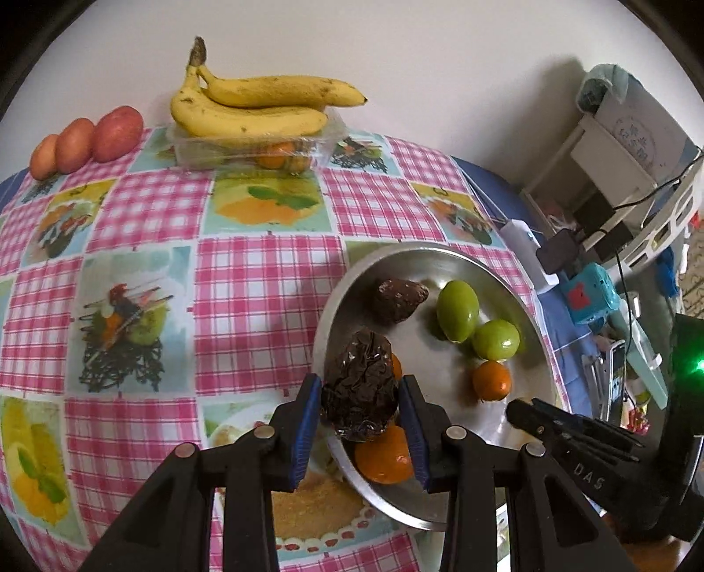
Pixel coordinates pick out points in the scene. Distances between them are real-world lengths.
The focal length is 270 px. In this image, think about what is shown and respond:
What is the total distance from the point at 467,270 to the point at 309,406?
8.42 inches

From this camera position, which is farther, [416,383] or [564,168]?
[564,168]

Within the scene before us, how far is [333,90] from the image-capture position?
0.737 feet

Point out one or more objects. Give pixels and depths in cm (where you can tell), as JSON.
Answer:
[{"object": "clear plastic box", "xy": [251, 148]}, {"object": "metal bowl", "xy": [518, 308], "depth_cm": 24.7}, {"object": "dark brown wrinkled fruit", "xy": [358, 387], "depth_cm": 12.0}]

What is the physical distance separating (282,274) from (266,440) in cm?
15.4

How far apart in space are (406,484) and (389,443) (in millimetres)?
65

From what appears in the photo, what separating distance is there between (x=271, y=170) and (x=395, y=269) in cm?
17.4

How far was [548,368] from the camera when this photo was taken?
221mm

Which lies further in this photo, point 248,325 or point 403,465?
point 248,325

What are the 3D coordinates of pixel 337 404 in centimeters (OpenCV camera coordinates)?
(-0.8, 4.3, 11.7)

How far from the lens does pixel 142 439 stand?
122 millimetres

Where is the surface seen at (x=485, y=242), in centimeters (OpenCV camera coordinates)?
(17.1, -8.8, 31.9)

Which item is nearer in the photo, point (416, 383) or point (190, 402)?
point (416, 383)

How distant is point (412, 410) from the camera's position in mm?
91

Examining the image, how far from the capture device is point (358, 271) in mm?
194

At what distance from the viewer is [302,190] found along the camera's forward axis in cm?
26.0

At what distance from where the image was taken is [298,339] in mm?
193

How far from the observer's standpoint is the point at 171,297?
16.9 centimetres
